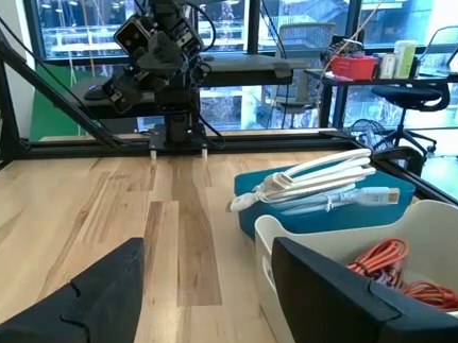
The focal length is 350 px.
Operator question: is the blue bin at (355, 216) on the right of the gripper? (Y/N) Y
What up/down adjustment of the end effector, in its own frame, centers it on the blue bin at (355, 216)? 0.090 metres down
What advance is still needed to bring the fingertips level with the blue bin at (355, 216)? 0.223 metres
